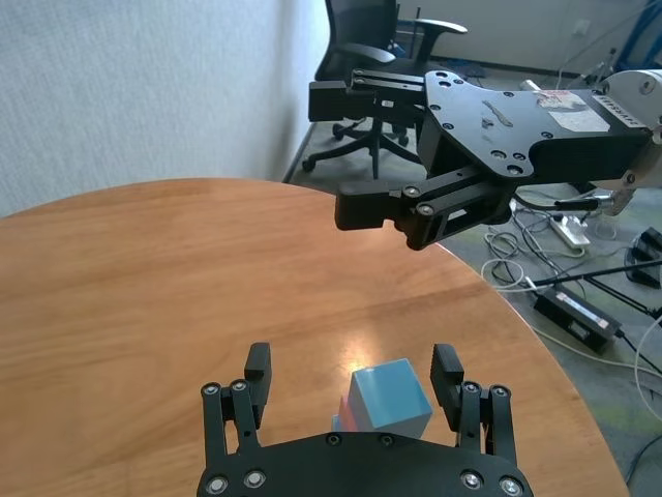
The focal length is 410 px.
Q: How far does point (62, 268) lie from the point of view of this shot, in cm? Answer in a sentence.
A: Looking through the camera, point (62, 268) is about 36 cm away.
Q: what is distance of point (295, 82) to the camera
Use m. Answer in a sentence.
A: Looking through the camera, point (295, 82) is about 1.67 m away.
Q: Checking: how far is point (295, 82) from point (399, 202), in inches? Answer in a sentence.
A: A string stretched from point (295, 82) to point (399, 202) would measure 66 in.
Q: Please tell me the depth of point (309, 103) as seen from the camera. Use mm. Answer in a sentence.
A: Relative to the camera, point (309, 103) sits at a depth of 205 mm.
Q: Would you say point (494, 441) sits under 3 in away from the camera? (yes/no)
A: no
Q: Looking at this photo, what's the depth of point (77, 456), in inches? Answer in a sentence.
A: Seen from the camera, point (77, 456) lies at a depth of 10 in.
